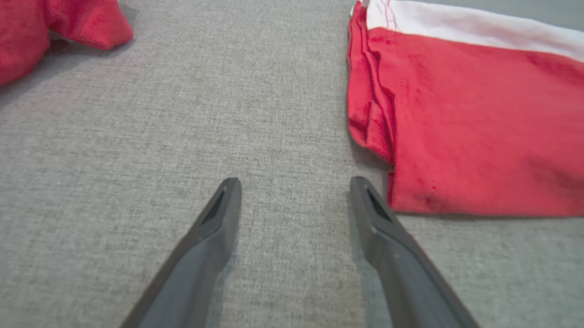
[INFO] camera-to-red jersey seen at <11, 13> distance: 10.5 cm
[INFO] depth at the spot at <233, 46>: 15.3 cm
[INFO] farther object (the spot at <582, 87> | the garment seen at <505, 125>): the spot at <582, 87>
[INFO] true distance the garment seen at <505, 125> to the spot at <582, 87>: 7.7 cm
